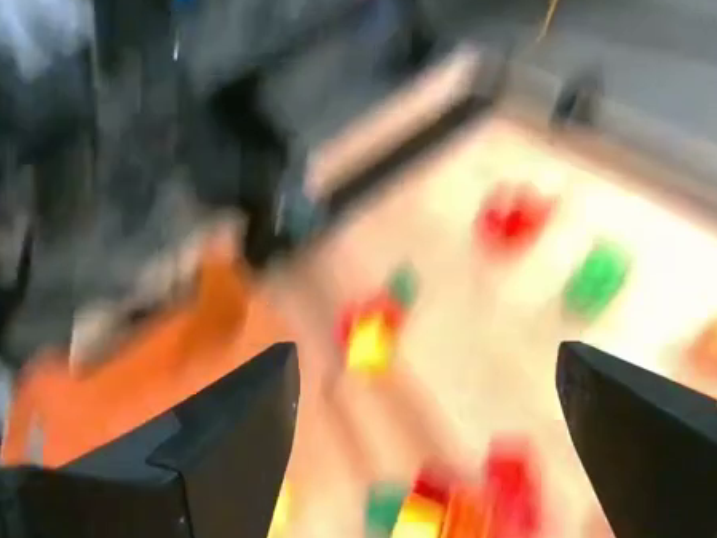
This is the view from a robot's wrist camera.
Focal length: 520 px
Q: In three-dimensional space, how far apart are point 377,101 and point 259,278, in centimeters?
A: 219.4 centimeters.
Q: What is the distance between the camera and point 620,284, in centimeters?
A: 44.4 centimeters.
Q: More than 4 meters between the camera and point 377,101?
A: No.
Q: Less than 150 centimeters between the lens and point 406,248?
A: Yes.
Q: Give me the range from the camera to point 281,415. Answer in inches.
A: 3.7 inches.
